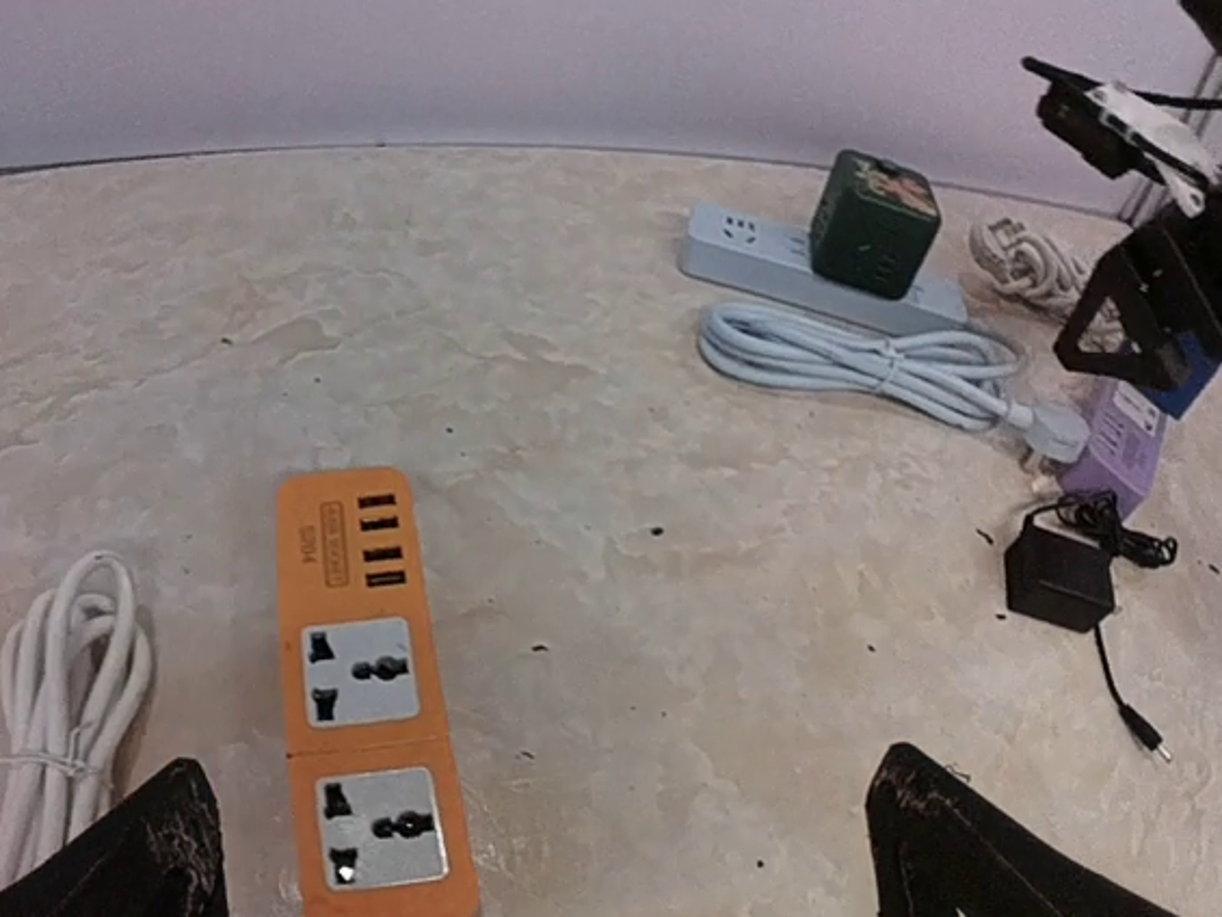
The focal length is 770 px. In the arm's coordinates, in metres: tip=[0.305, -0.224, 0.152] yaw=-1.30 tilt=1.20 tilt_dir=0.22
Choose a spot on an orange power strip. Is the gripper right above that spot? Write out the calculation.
Orange power strip: pixel (388, 872)
Spot straight below the gripper: (482, 900)
Gap right in the picture ≈ -0.025 m
Gap up in the picture ≈ 0.006 m
Picture right, in the arm's axes = (cos(yaw), sin(yaw)) = (cos(-1.30), sin(-1.30)) = (0.267, -0.964)
Picture up, in the arm's axes = (-sin(yaw), cos(yaw)) = (0.964, 0.267)
Move = gap right × picture right + gap up × picture up = -0.025 × (0.267, -0.964) + 0.006 × (0.964, 0.267) = (-0.001, 0.026) m
New position = tip + move = (0.305, -0.224) + (-0.001, 0.026) = (0.304, -0.198) m
Length of the move = √((-0.001)² + 0.026²) = 0.026 m
Lined up (within 0.02 m)? 0.026 ≥ 0.02, so no
